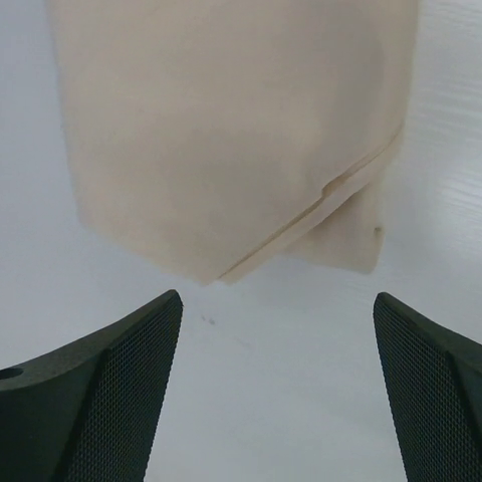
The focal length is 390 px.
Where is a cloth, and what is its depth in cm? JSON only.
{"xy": [234, 126], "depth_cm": 22.5}
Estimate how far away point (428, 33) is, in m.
0.225
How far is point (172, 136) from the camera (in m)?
0.233
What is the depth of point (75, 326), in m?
0.393
